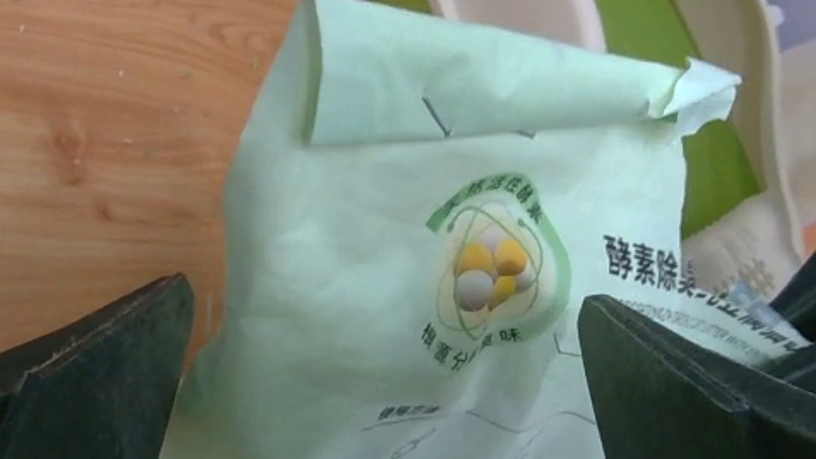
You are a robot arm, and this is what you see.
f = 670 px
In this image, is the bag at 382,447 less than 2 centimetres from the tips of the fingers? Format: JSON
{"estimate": false}
